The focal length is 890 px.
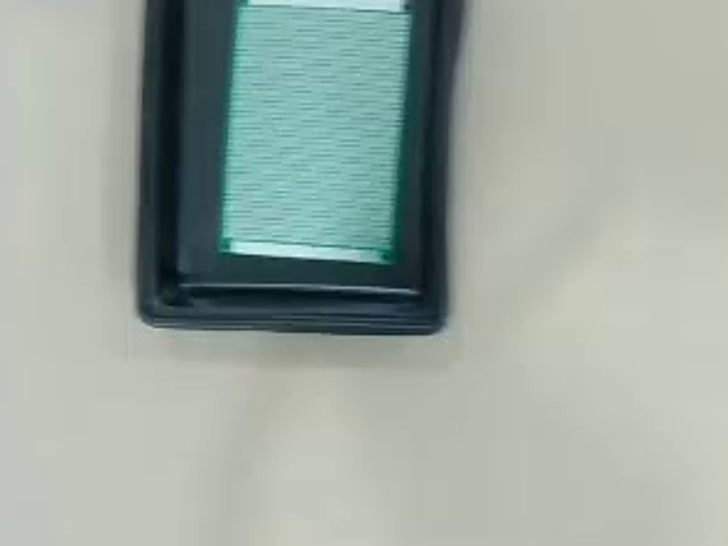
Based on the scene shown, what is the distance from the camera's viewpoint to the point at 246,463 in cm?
43.0

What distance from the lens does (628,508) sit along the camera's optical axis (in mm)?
416

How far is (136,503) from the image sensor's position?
0.439 m

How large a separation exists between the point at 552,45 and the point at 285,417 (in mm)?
215

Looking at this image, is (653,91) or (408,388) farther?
(408,388)

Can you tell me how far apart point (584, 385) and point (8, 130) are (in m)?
0.308

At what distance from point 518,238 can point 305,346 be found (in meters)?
0.112

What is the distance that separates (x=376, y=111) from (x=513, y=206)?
0.249 feet

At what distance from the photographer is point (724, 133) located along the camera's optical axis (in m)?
0.382

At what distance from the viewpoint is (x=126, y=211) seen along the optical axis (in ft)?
1.359

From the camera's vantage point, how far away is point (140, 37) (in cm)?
40.0

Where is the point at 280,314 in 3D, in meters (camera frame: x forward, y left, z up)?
(0.387, 0.037, -0.018)

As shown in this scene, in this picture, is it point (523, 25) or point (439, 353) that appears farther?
point (439, 353)

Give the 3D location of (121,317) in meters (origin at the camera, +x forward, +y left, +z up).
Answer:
(0.423, 0.119, -0.020)

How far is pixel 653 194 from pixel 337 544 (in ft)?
0.761

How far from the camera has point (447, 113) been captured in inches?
14.20

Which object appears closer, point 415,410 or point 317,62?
point 317,62

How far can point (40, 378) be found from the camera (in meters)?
0.432

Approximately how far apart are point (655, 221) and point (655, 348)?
0.061m

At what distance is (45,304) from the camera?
1.397 feet

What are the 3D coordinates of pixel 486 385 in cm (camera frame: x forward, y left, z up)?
(41.2, -5.7, -5.3)
